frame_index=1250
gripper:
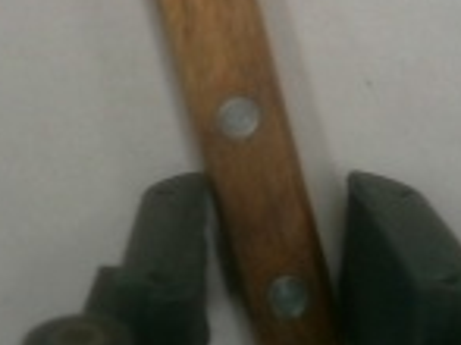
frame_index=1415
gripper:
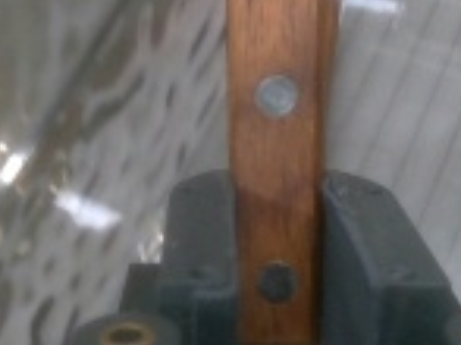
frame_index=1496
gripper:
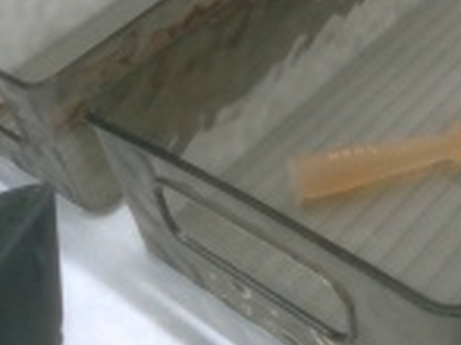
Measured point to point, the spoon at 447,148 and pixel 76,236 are 0.167 m apart.
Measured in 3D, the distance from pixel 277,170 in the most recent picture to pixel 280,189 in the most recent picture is 0.013 m.
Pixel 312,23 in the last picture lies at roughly 0.330 m from the camera.
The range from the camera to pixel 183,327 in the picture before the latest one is 0.070 m.
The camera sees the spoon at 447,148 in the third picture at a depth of 0.289 m.
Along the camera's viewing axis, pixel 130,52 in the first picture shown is 0.115 m out.
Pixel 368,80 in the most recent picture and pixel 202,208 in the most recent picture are 0.149 m apart.
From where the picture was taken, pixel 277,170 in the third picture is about 0.314 m away.
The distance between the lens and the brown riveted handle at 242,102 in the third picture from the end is 0.102 m.
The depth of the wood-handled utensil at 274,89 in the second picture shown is 0.081 m.
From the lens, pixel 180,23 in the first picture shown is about 0.103 m away.
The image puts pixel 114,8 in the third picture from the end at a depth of 0.115 m.
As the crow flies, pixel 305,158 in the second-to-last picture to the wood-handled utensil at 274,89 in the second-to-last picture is 0.009 m.
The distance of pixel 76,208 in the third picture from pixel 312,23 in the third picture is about 0.143 m.
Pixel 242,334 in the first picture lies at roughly 0.109 m from the camera.
